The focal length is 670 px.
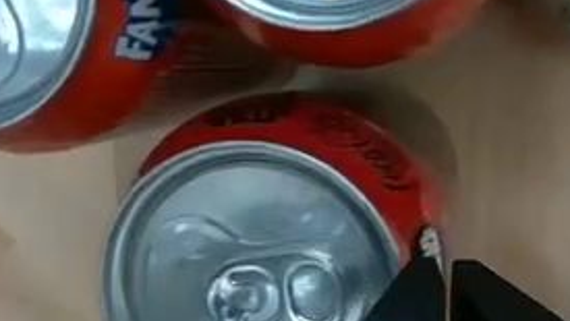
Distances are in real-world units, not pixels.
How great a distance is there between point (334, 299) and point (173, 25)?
0.06m

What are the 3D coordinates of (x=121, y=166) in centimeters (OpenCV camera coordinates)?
(-6.9, 0.3, 30.8)

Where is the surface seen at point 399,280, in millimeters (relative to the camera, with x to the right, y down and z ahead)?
(16, 17, 93)

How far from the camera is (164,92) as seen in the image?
142 millimetres

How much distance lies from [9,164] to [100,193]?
0.147 ft

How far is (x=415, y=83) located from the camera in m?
0.23

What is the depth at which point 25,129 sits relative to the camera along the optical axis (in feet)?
0.43

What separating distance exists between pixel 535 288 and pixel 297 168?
5.44 inches

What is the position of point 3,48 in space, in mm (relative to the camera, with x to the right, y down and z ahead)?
(-48, -19, 126)

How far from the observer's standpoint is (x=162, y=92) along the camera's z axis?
0.14m

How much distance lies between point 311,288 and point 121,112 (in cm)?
5.1

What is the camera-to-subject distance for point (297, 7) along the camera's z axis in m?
0.11

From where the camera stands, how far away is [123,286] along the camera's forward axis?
0.13 m

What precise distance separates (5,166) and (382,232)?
0.816 ft

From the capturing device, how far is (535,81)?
0.21m

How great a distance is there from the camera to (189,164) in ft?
0.42

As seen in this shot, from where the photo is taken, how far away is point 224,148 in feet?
0.42

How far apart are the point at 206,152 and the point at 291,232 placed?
2.2cm
